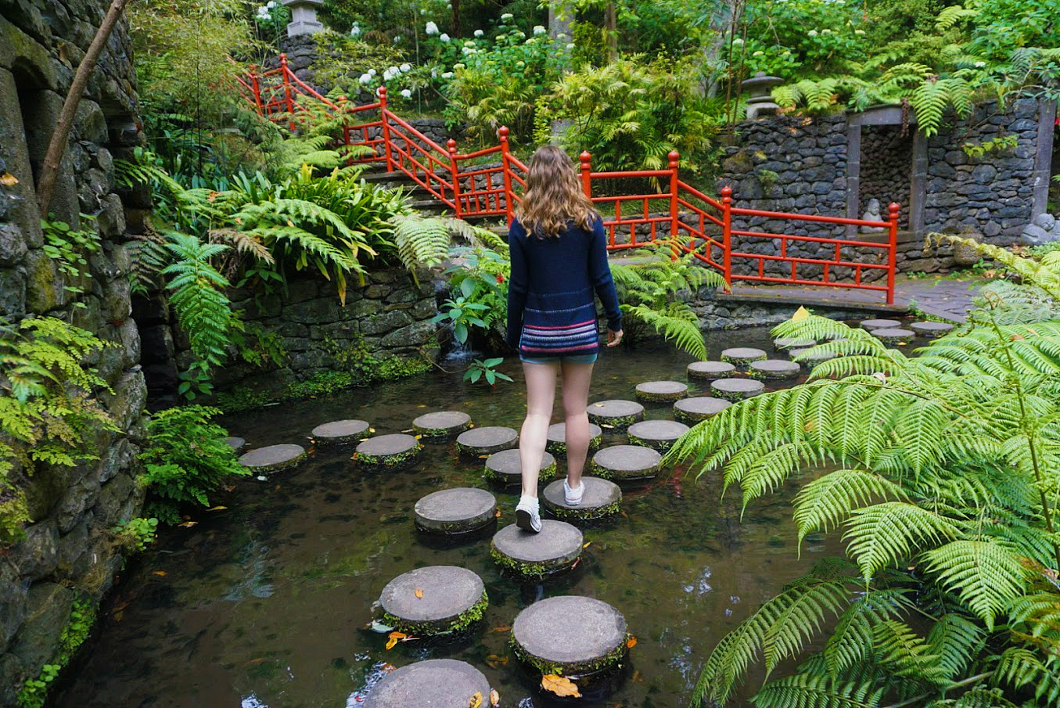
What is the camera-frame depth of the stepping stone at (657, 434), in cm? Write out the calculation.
Edges: (627, 433), (688, 427)
True size parallel to the image plane ≈ 40.7 cm
Size in pixels = √((688 - 627)² + (433 - 427)²) = 61 px
Focal length ≈ 620 px
Depth = focal length · true size / size in pixels = 620 · 40.7 / 61 = 413.7 cm
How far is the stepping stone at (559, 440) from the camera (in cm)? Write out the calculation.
Edges: (546, 438), (602, 439)
True size parallel to the image plane ≈ 36.2 cm
Size in pixels = √((602 - 546)² + (439 - 438)²) = 56 px
Depth = focal length · true size / size in pixels = 620 · 36.2 / 56 = 400.8 cm
